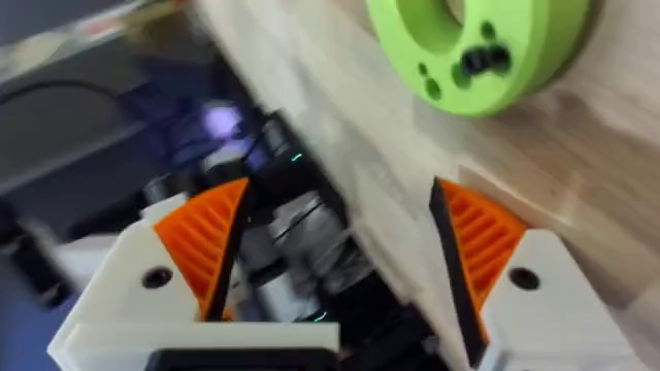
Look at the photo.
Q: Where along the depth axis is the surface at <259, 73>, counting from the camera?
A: About 0.524 metres from the camera.
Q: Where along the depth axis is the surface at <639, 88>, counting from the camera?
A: About 0.107 metres from the camera.
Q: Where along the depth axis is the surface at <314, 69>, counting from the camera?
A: About 0.331 metres from the camera.
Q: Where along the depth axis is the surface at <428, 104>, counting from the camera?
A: About 0.202 metres from the camera.
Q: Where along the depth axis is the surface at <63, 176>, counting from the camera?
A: About 1.817 metres from the camera.
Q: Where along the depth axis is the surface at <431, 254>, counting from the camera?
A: About 0.296 metres from the camera.
